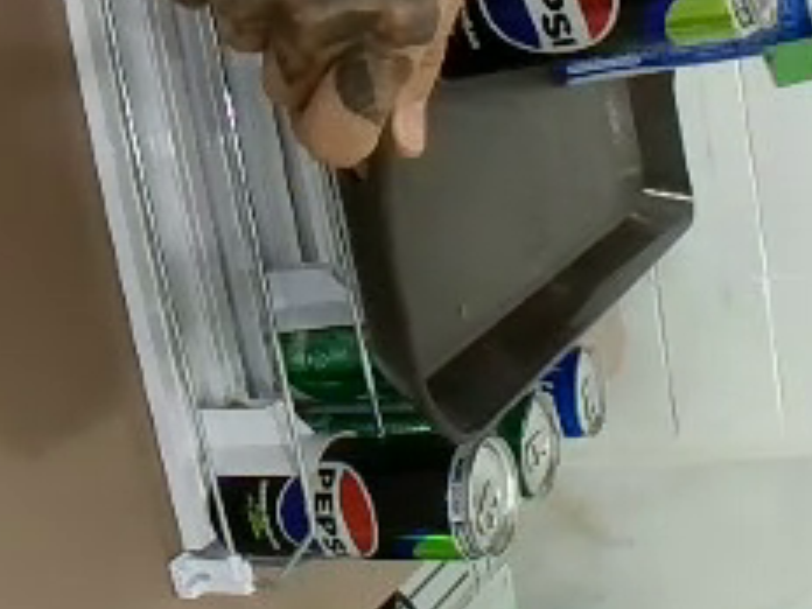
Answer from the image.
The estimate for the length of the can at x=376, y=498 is 136 mm.
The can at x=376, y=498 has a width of 52 mm.
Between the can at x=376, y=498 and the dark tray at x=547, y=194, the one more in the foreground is the can.
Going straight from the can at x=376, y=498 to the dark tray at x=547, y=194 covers 182 mm.
